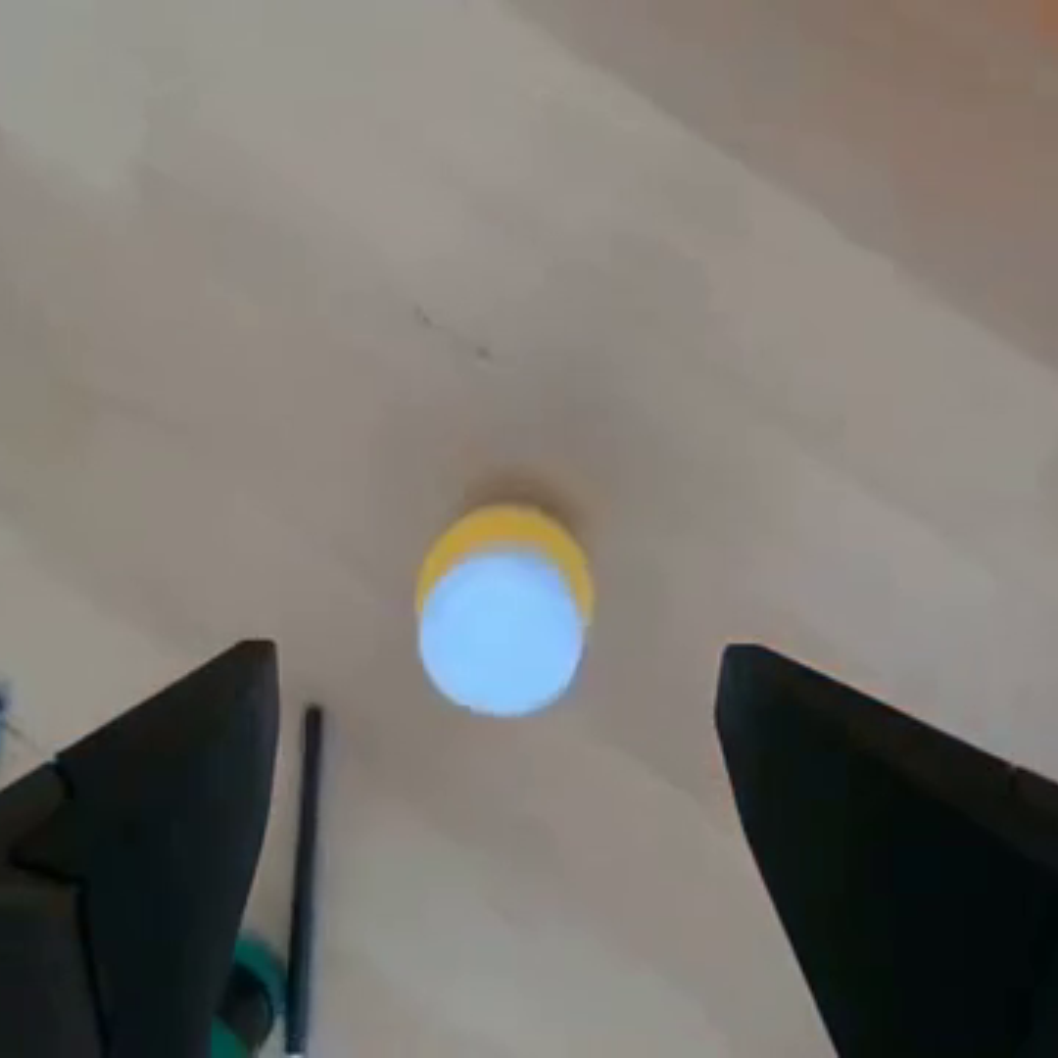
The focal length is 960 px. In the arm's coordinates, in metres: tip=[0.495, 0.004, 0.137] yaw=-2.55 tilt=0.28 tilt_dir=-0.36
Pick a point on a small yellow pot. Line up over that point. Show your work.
Small yellow pot: at (506, 612)
Spot straight below the gripper: (530, 598)
Offset right in the image ≈ -0.004 m
Offset up in the image ≈ -0.002 m
Image right, in the arm's axes = (cos(yaw), sin(yaw)) = (cos(-2.55), sin(-2.55)) = (-0.830, -0.558)
Image up, in the arm's axes = (-sin(yaw), cos(yaw)) = (0.558, -0.830)
Move = offset right * image right + offset up * image up = -0.004 * (-0.830, -0.558) + (-0.002) * (0.558, -0.830) = (0.002, 0.004) m
New position = tip + move = (0.495, 0.004) + (0.002, 0.004) = (0.497, 0.008) m
Length of the move = sqrt(0.002^2 + 0.004^2) = 0.004 m
Lined up before the move (within 0.02 m)? 0.004 < 0.02, so yes
